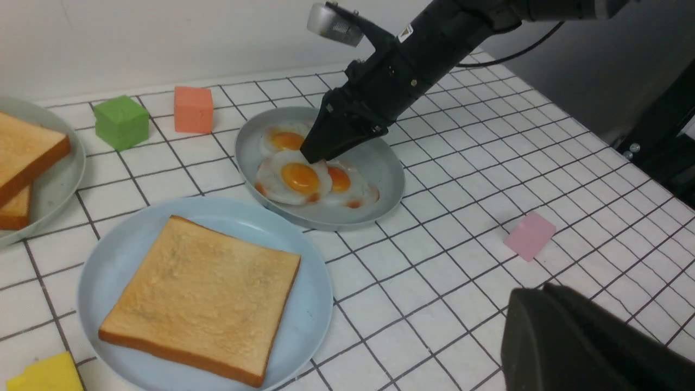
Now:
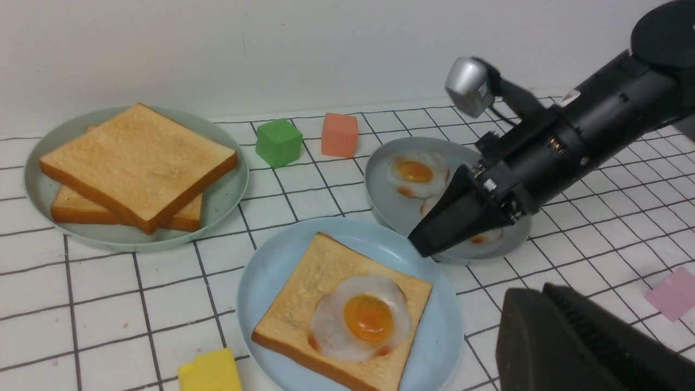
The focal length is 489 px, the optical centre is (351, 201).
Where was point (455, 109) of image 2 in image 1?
[320, 77]
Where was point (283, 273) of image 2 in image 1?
[134, 264]
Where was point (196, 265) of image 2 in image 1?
[28, 267]
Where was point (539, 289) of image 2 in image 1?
[408, 246]
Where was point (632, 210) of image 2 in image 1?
[491, 164]
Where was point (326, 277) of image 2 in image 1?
[182, 261]
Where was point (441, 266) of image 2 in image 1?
[309, 236]
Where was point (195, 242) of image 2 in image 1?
[26, 241]
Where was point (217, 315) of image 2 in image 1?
[57, 318]
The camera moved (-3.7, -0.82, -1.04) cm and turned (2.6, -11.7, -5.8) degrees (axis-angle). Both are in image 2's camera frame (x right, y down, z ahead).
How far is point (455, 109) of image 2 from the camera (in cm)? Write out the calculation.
In image 1: (320, 77)
Lens distortion: small
Without the rotation = (320, 77) rotated by (-2.6, 11.7, 5.8) degrees = (432, 102)
Parallax in x = 432 − 455 = -23 px
Pixels from centre = 432 − 351 = 81 px
Depth = (focal length × move right − pixels from centre × move ahead) / parallax = (489 × (-3.7) − 81 × (-1.04)) / (-23) = (-1809.3 − (-84.24)) / (-23) = -1725.06 / (-23) = 75.0 cm
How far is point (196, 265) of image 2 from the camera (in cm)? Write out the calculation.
In image 1: (28, 267)
Lens distortion: small
Without the rotation = (28, 267) rotated by (-2.6, 11.7, 5.8) degrees = (149, 257)
Parallax in x = 149 − 196 = -47 px
Pixels from centre = 149 − 351 = -202 px
Depth = (focal length × move right − pixels from centre × move ahead) / parallax = (489 × (-3.7) − (-202) × (-1.04)) / (-47) = (-1809.3 − 210.08) / (-47) = -2019.38 / (-47) = 43.0 cm
